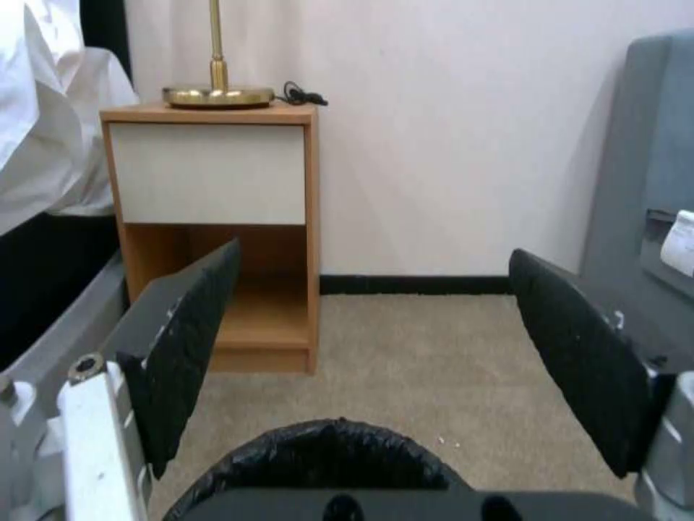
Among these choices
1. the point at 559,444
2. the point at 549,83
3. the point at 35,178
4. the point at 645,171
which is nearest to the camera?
the point at 35,178

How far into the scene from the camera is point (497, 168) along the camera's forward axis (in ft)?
3.37

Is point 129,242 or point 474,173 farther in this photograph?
point 474,173

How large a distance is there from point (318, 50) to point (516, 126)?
576 millimetres

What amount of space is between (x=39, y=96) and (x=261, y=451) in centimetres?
45.1

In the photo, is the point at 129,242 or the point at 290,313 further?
the point at 290,313

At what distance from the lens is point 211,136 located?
2.156 ft

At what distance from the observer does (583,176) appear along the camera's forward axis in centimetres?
103.8

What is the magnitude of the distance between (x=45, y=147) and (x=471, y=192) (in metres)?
0.97

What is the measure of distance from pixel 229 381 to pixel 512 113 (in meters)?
0.91

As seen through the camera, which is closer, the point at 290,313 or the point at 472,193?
the point at 290,313

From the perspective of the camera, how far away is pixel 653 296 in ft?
2.67

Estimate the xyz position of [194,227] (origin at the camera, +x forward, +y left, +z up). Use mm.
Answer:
(997, 432, 68)

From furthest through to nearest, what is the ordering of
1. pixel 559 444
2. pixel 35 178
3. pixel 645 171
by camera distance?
1. pixel 645 171
2. pixel 559 444
3. pixel 35 178

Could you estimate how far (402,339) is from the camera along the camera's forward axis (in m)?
0.94

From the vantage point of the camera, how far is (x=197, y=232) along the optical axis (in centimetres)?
100.2

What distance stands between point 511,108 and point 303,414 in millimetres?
824

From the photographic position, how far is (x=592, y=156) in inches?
40.28

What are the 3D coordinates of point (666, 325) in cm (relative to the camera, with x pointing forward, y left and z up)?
(77.5, -70.9, -10.9)

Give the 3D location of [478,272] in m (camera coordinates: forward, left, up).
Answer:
(1.109, -0.415, -0.030)

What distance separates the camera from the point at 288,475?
13.45 inches

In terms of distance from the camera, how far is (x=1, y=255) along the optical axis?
0.49 m

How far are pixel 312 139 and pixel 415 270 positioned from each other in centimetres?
53.0
